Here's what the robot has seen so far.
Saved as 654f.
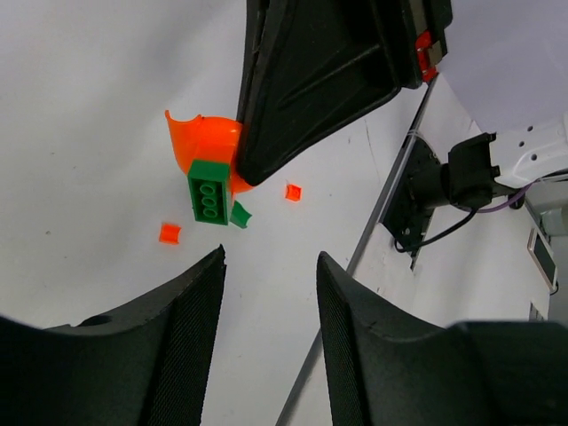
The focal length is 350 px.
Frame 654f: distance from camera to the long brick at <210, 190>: 15 cm
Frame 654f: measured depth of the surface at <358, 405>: 7 cm
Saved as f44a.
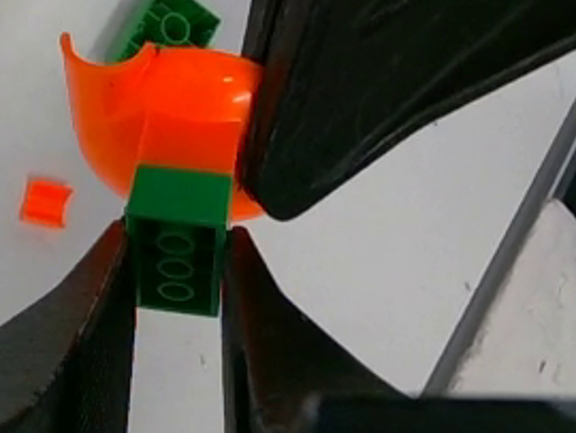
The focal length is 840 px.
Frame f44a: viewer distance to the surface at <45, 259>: 32 cm
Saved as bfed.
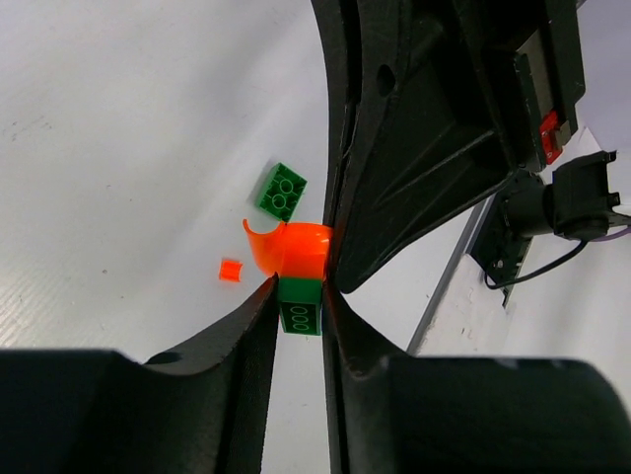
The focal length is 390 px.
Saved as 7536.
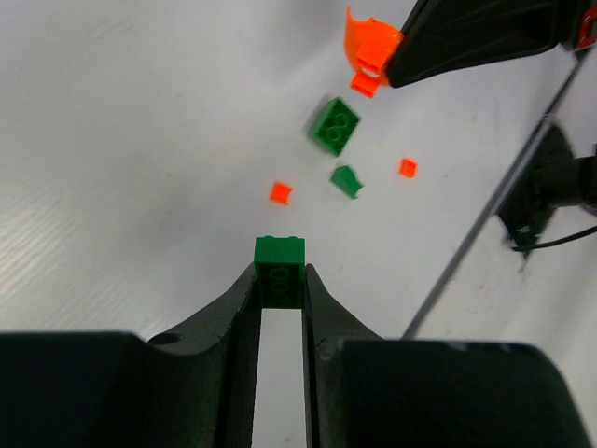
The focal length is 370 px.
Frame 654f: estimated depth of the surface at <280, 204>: 41 cm
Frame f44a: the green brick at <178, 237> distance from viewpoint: 13 cm
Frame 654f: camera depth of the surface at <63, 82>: 29 cm
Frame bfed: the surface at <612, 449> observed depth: 3 cm
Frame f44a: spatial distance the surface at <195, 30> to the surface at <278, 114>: 23 cm
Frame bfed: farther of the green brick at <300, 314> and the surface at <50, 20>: the surface at <50, 20>
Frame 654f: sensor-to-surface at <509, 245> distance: 77 cm
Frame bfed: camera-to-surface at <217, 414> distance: 7 cm
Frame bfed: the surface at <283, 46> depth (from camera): 39 cm
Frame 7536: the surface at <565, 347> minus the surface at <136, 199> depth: 29 cm
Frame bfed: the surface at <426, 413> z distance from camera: 3 cm
